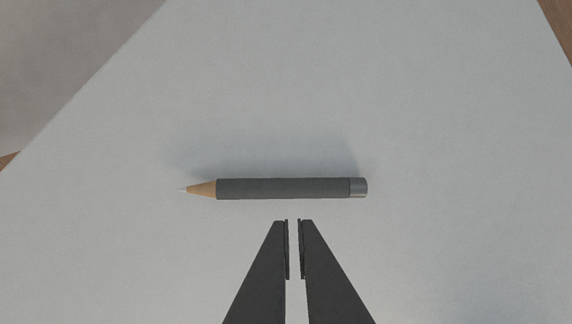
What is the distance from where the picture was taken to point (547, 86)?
0.694 ft

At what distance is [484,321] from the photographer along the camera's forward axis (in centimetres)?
27.2

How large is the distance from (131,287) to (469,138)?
289 mm

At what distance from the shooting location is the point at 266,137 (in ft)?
0.705

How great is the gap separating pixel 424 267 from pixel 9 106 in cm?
54.2

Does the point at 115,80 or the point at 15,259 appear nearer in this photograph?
the point at 115,80

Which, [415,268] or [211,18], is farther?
[415,268]

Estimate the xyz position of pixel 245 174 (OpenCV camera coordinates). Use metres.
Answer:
(-0.030, 0.009, 0.222)

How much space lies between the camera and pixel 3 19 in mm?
283

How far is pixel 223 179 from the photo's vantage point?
0.701 feet

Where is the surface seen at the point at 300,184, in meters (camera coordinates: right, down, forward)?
(0.010, 0.016, 0.212)

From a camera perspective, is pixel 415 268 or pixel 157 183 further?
pixel 415 268

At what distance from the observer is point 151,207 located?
0.746ft

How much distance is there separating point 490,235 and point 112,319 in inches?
12.69

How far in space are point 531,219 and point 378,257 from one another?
4.95 inches

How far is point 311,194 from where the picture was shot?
8.38 inches

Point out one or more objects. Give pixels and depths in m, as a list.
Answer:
- marker [281, 188]: 0.211 m

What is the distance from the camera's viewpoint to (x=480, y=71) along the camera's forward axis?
0.207 meters
